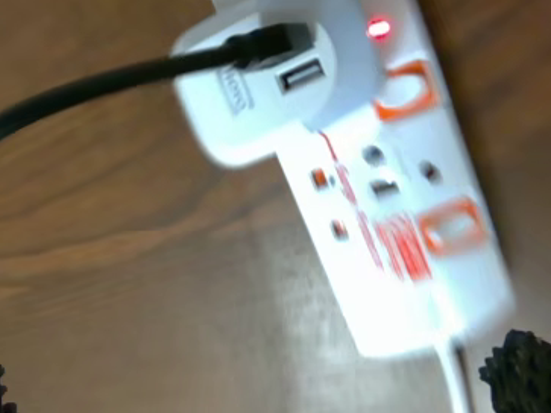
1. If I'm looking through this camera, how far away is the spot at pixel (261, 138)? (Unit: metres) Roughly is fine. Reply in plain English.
Around 0.17 m.
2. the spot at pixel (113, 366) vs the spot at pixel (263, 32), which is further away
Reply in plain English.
The spot at pixel (113, 366) is the farther one.
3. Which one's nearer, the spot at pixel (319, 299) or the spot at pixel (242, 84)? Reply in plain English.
The spot at pixel (242, 84) sits closer.
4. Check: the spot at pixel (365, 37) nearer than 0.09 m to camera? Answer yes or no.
no
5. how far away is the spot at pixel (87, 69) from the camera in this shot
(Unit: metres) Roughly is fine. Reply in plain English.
Looks like 0.24 m.
